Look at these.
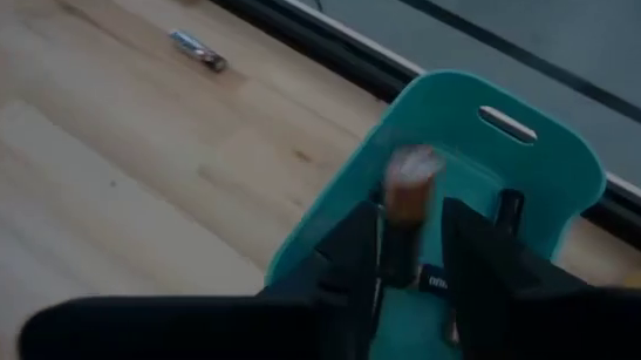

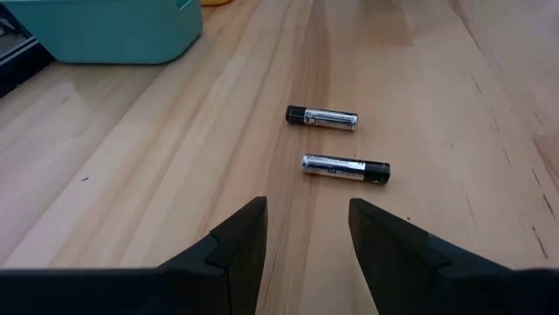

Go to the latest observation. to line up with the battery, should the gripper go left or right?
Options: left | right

right

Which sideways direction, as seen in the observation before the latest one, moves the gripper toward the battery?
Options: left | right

left

